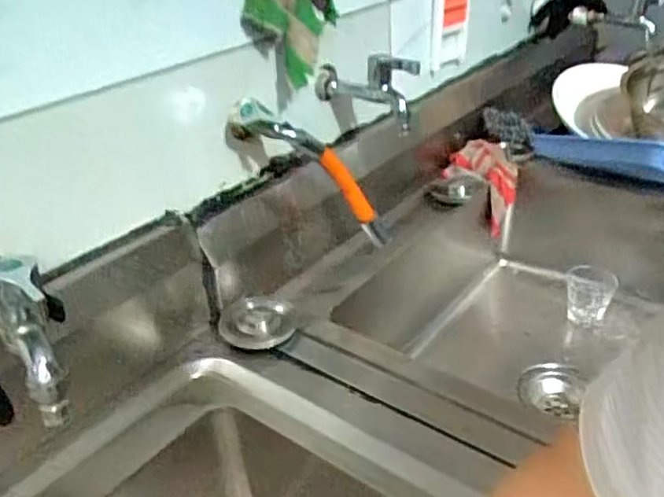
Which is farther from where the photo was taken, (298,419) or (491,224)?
(491,224)

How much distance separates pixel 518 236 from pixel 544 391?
289 millimetres

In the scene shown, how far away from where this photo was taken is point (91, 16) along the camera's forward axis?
0.566 metres

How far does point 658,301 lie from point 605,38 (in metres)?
0.592

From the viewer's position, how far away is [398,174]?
93.6 cm

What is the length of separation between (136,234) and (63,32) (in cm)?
20.4

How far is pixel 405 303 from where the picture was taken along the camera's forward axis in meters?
1.003

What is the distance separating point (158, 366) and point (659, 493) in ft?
1.570

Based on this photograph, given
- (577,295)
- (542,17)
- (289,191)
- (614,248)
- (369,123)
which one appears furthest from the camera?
(542,17)

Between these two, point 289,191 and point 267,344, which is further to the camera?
point 289,191

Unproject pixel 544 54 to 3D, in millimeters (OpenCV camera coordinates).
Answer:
(415, -379, 1204)

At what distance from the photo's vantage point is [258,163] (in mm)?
717

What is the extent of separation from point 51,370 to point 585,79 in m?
1.010

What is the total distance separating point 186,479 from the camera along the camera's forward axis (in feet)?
1.933

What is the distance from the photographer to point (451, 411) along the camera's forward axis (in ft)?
1.810

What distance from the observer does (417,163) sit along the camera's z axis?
94.2 centimetres

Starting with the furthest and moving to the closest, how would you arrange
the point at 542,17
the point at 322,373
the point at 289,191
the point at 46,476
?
the point at 542,17
the point at 289,191
the point at 322,373
the point at 46,476

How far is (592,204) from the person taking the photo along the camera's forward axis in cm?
105.4

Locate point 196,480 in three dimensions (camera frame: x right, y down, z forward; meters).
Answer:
(-0.132, 0.225, 0.598)

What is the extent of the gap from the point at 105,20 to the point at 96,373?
328 mm

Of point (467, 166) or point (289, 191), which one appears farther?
point (467, 166)

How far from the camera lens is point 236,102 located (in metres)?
0.651

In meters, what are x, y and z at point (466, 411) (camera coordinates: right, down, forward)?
(0.120, 0.147, 0.552)
